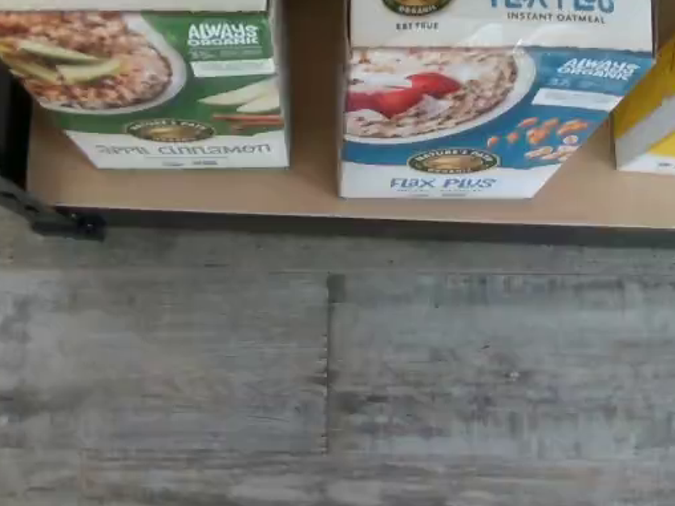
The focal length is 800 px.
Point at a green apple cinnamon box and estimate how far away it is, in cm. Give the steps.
Pixel: (149, 56)
Endpoints: (7, 63), (282, 63)
Span in pixels = 282 - 7 = 275 px
Real span ~ 12.4 cm
Distance = focal length * real span / span in pixels = 800 * 12.4 / 275 = 36.1 cm
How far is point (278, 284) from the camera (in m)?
0.598
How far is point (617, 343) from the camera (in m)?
0.589
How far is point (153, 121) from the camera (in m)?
0.429
